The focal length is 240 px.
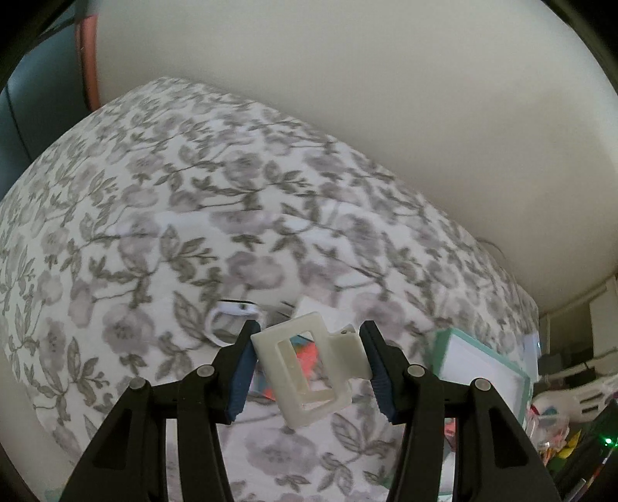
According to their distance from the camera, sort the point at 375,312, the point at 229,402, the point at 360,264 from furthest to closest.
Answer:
the point at 360,264
the point at 375,312
the point at 229,402

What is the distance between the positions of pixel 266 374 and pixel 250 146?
0.364 metres

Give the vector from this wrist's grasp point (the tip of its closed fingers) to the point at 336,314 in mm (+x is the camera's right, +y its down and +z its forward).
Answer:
(33, 21, 137)

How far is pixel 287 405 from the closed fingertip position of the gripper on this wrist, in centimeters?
4.6

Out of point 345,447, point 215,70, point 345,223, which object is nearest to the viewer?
point 345,447

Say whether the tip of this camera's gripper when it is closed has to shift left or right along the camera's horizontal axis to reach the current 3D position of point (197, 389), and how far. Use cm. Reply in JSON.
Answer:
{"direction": "left", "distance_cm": 3.6}

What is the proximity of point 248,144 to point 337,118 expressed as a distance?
192 mm

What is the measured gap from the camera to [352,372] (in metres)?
0.099

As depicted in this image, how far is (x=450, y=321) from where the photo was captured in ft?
1.005

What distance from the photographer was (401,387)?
0.068 meters

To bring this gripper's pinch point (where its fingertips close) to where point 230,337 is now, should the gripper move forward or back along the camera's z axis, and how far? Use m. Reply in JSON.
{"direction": "forward", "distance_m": 0.095}

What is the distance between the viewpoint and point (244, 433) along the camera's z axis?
186 millimetres

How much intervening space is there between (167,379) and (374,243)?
30.7 centimetres

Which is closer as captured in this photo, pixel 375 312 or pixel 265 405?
pixel 265 405

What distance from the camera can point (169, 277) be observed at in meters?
0.233

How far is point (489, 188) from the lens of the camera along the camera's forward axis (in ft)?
1.150

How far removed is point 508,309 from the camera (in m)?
0.360

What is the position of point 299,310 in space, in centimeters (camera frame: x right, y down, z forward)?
(-0.8, 4.4, 23.3)

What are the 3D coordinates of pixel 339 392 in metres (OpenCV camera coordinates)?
(0.015, 0.059, 0.100)

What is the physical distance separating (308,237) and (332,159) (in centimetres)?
18.2

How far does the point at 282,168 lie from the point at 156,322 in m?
0.279

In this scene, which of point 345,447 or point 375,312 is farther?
point 375,312

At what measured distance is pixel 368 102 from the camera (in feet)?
1.175

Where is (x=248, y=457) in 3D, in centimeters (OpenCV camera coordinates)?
(-5.9, 19.0, 17.4)

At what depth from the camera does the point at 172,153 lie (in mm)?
309

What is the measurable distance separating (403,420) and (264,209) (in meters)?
0.287

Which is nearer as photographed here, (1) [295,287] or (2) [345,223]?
(1) [295,287]
